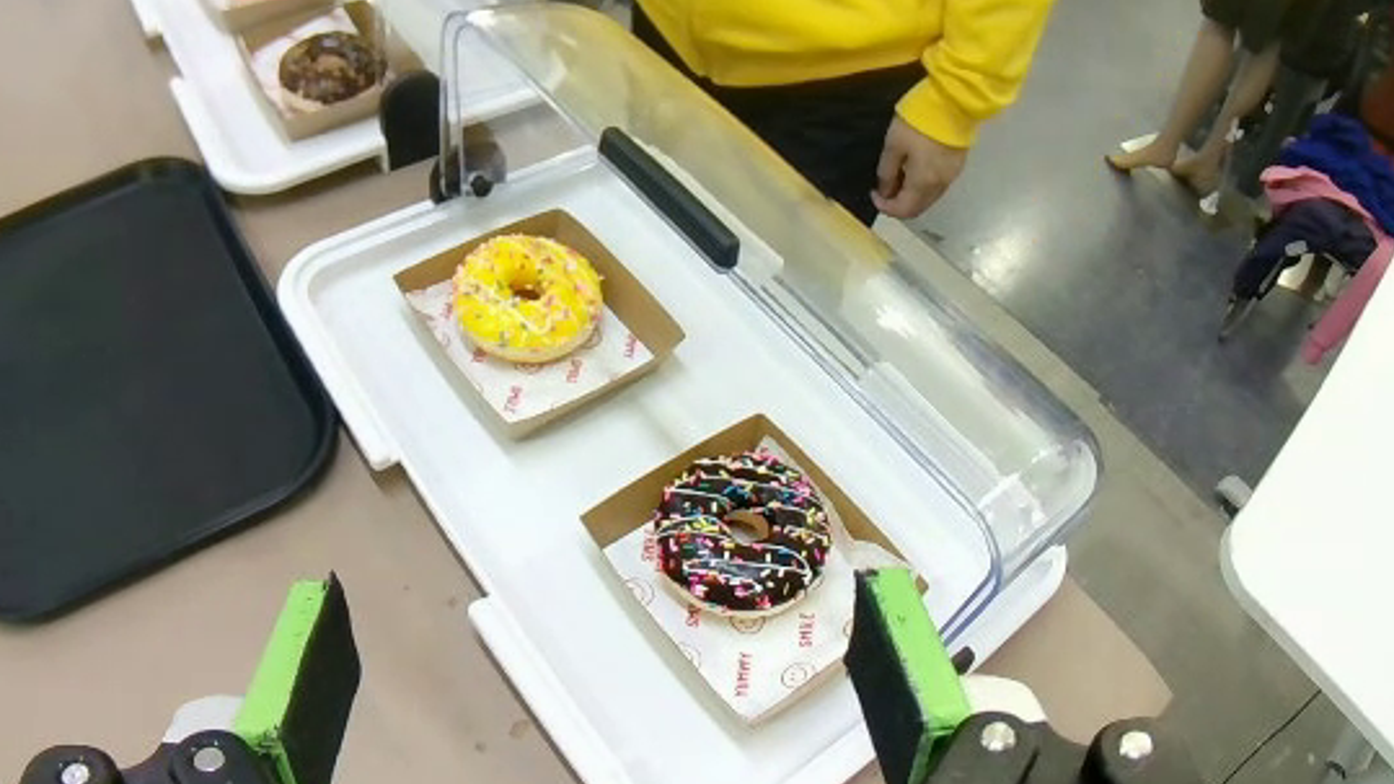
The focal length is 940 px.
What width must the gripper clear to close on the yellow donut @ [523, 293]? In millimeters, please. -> About 89 mm, judging by the image.
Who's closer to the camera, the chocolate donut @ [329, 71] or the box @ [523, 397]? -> The box sits closer.
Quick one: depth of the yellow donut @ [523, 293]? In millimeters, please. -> Looks like 587 mm.
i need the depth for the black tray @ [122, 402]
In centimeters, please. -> Somewhere near 52.3 cm.
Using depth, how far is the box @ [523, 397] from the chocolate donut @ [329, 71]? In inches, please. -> They're about 14.2 in apart.
